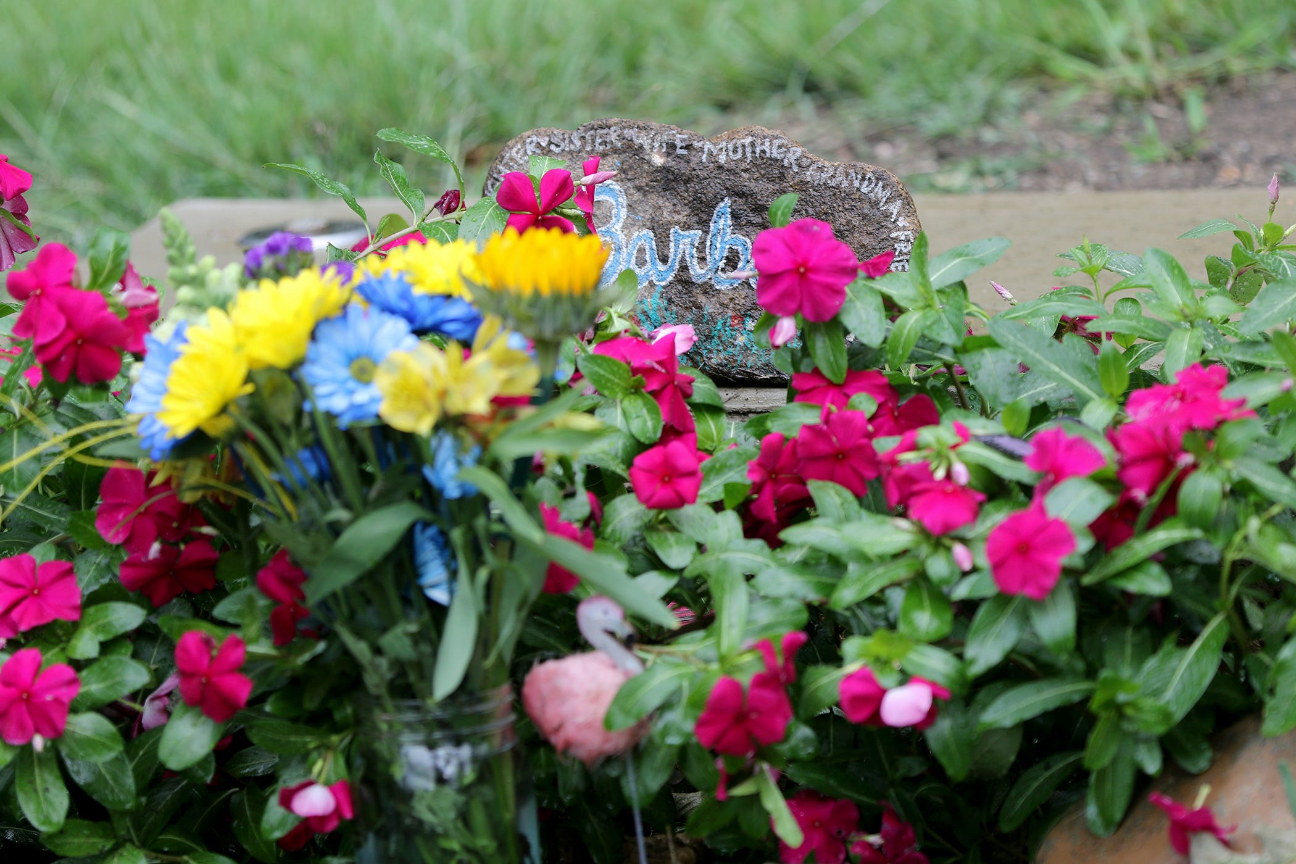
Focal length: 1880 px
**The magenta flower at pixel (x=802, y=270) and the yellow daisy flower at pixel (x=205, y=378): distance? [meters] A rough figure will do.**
Estimated: 0.27 m.

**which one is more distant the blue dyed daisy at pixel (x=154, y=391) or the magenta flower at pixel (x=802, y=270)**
The magenta flower, it's more distant.

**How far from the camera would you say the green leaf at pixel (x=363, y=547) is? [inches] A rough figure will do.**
Depth: 26 in.

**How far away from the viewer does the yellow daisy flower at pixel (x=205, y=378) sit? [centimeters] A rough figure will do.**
Maybe 65 cm.

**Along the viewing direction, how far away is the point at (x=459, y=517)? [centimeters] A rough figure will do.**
It's about 69 cm away.

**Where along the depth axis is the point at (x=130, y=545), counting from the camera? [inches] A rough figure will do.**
It's roughly 30 in from the lens.

